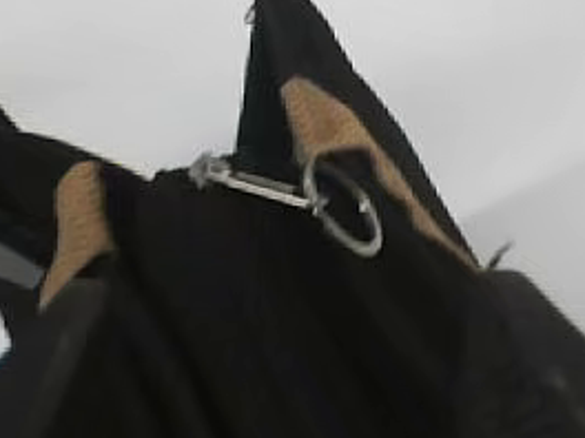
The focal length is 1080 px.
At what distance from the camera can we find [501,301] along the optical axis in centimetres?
11.1

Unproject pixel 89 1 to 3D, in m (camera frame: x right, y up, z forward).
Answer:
(-0.096, 0.104, 0.511)

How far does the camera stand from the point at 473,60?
442 mm

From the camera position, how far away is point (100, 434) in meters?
0.110

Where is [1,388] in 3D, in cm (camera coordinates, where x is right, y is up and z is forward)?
(-2.5, -1.4, 9.4)

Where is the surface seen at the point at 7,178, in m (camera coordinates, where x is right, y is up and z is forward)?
(-0.066, 0.010, 0.252)

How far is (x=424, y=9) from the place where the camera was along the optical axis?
0.464m

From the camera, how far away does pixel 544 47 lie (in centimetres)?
43.8

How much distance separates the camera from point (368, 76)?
0.448m

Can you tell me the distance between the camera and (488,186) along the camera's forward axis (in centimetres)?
40.5

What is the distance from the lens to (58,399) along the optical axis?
0.307 feet

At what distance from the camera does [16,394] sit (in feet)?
0.305
